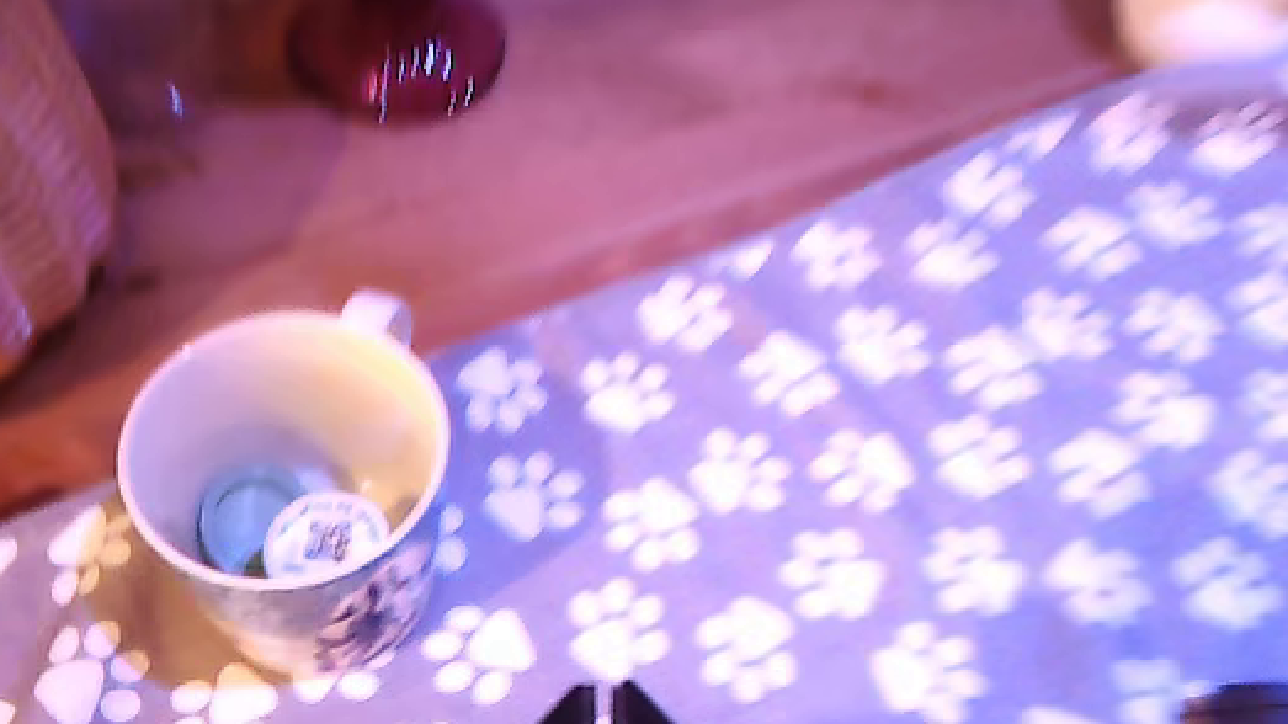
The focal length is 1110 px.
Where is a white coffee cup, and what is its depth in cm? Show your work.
Location: (279, 382)
Edge pixels: (231, 322), (367, 658)
Size in the image = √((367 − 231)² + (658 − 322)²) = 362 px
Physical size ≈ 11.1 cm
Distance = focal length × physical size ÷ size in the image = 1110 × 11.1 ÷ 362 = 34.0 cm
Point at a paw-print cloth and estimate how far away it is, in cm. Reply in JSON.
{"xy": [939, 476], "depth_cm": 41.6}
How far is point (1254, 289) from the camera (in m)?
0.479
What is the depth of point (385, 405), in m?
0.327
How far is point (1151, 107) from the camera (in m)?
0.509
